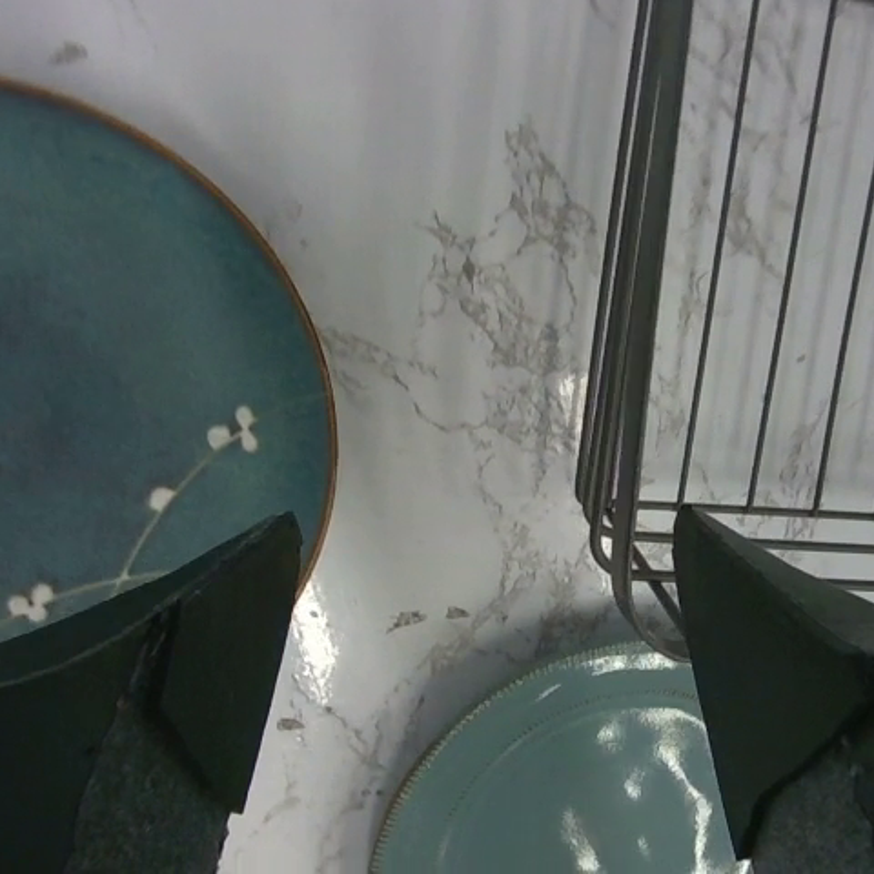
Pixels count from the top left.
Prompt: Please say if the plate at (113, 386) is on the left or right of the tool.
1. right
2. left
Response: 2

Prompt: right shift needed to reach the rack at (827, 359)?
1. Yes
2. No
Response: 1

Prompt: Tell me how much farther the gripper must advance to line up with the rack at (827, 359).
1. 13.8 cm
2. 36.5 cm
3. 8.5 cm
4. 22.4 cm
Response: 1

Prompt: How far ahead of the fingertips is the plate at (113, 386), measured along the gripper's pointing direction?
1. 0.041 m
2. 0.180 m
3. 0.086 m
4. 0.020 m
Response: 3

